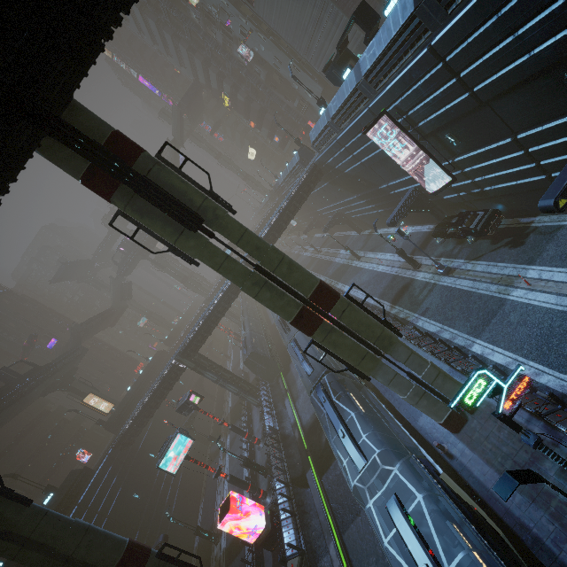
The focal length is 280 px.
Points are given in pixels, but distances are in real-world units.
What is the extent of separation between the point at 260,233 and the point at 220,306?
9627 millimetres

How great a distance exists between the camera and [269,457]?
26.4 meters

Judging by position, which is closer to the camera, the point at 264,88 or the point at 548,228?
the point at 548,228

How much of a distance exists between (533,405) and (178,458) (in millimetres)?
21516

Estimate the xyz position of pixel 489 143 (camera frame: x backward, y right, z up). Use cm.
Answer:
(-1530, 1112, 758)

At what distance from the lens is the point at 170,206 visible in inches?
377

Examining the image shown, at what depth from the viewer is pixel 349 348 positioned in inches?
477

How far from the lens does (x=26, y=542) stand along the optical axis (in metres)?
11.4

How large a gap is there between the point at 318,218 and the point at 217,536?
44862mm

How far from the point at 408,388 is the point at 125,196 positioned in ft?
46.0

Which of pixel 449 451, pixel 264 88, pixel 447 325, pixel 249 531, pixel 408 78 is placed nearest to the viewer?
pixel 449 451

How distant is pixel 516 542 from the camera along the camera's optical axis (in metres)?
10.4

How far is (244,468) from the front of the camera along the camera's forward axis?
91.4 ft

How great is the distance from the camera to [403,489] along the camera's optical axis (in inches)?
489

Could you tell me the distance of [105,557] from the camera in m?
11.8

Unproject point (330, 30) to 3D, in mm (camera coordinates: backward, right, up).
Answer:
(-29000, 4758, 25873)

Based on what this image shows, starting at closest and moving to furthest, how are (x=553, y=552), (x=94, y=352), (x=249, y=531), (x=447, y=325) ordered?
(x=553, y=552) → (x=447, y=325) → (x=249, y=531) → (x=94, y=352)

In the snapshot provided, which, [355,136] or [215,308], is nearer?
[355,136]

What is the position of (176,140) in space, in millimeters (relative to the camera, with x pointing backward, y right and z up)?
(-60188, -22664, 30376)

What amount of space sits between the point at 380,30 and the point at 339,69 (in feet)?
24.5

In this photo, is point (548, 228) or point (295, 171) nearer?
point (548, 228)

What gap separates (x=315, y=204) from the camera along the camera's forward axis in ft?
149

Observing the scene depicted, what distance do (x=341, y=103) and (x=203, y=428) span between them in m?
47.1
